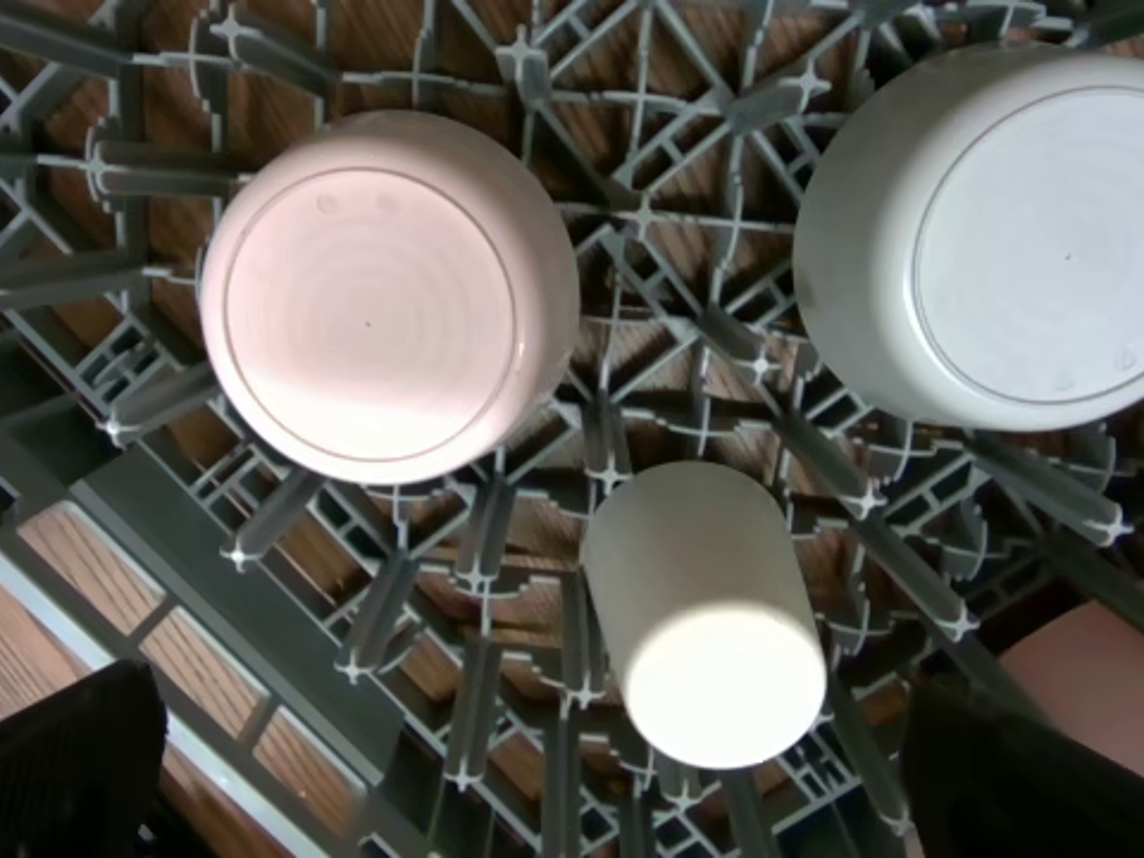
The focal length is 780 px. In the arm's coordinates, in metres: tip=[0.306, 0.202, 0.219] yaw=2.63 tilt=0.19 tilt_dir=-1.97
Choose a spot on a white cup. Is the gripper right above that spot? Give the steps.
White cup: at (701, 597)
Going straight down, the gripper lands at: (543, 417)
Offset right in the image ≈ 0.044 m
Offset up in the image ≈ -0.041 m
Image right, in the arm's axes = (cos(yaw), sin(yaw)) = (cos(2.63), sin(2.63)) = (-0.872, 0.490)
Image up, in the arm's axes = (-sin(yaw), cos(yaw)) = (-0.490, -0.872)
Move = offset right × image right + offset up × image up = 0.044 × (-0.872, 0.490) + (-0.041) × (-0.490, -0.872) = (-0.018, 0.057) m
New position = tip + move = (0.306, 0.202) + (-0.018, 0.057) = (0.288, 0.259) m
Length of the move = √((-0.018)² + 0.057²) = 0.060 m
Lined up (within 0.02 m)? 0.060 ≥ 0.02, so no
